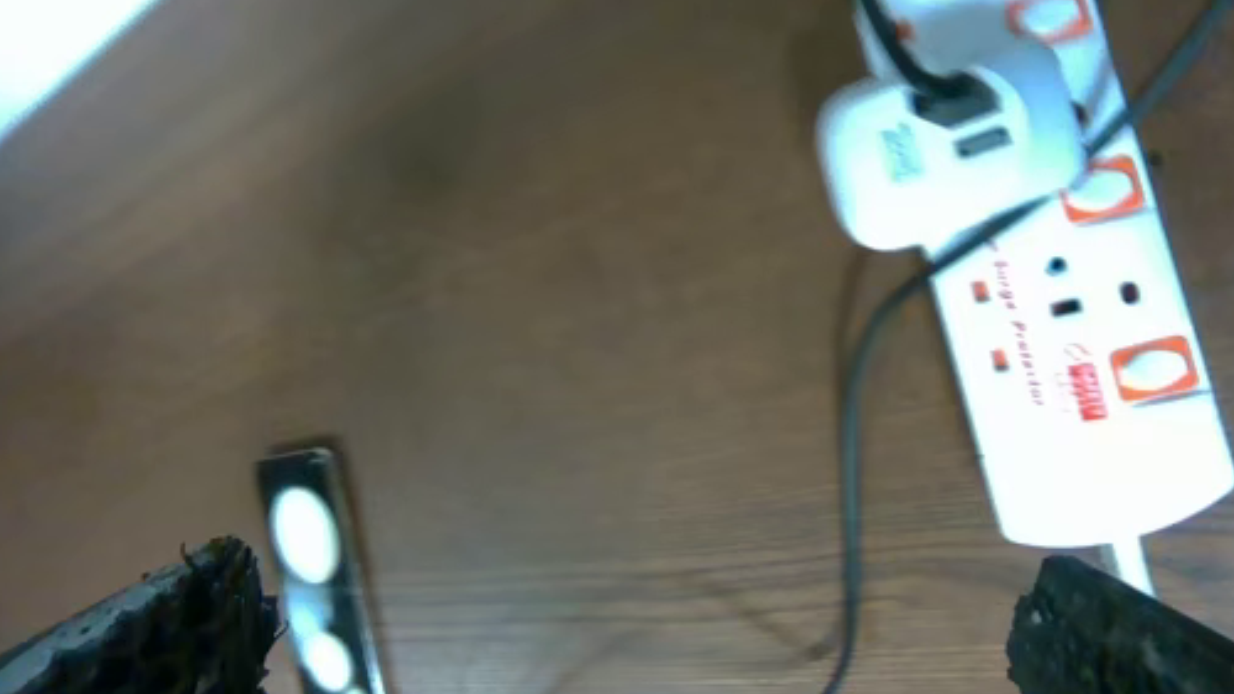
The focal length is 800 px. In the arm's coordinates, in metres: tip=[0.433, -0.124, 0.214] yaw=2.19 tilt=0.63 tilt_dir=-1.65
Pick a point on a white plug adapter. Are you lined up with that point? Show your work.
White plug adapter: at (941, 161)
Where the gripper would land, going straight down: (954, 374)
Error right in the image ~ 0.005 m
Error up in the image ~ 0.068 m
Image right, in the arm's axes = (cos(yaw), sin(yaw)) = (cos(2.19), sin(2.19)) = (-0.580, 0.814)
Image up, in the arm's axes = (-sin(yaw), cos(yaw)) = (-0.814, -0.580)
Move = error right * image right + error up * image up = 0.005 * (-0.580, 0.814) + 0.068 * (-0.814, -0.580) = (-0.058, -0.035) m
New position = tip + move = (0.433, -0.124) + (-0.058, -0.035) = (0.375, -0.159) m
Length of the move = sqrt((-0.058)**2 + (-0.035)**2) = 0.068 m
Lined up (within 0.02 m)? 0.068 >= 0.02, so no
